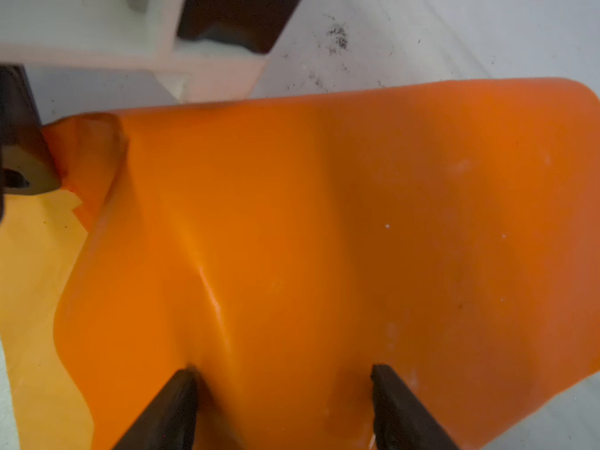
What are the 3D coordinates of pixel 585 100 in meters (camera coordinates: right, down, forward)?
(0.138, -0.057, 0.154)

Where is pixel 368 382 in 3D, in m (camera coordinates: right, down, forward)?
(0.020, 0.043, 0.093)

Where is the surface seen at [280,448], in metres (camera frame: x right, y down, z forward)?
(-0.005, 0.054, 0.081)

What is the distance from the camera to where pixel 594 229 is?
14.7 centimetres

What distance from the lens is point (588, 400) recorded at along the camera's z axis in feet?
0.82

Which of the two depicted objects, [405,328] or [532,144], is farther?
[532,144]

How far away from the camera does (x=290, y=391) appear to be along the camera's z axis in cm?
8.2

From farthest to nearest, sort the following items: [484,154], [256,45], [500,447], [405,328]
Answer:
[500,447] > [484,154] > [405,328] > [256,45]

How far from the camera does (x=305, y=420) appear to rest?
84 millimetres

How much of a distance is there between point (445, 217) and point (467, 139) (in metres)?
0.03

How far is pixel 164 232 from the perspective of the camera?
3.05 inches

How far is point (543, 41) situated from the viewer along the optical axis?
0.892 feet

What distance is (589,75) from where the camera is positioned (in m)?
0.29

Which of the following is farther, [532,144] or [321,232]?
[532,144]

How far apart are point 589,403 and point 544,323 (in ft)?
0.61

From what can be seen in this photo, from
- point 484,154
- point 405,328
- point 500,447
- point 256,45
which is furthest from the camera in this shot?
point 500,447

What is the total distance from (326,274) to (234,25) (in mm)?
65

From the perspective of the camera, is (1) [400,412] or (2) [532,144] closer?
(1) [400,412]

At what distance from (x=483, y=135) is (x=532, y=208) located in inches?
1.43

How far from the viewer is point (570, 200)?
0.470 feet

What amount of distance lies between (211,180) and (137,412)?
8.6cm

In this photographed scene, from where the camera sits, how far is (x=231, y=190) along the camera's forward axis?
0.08 m
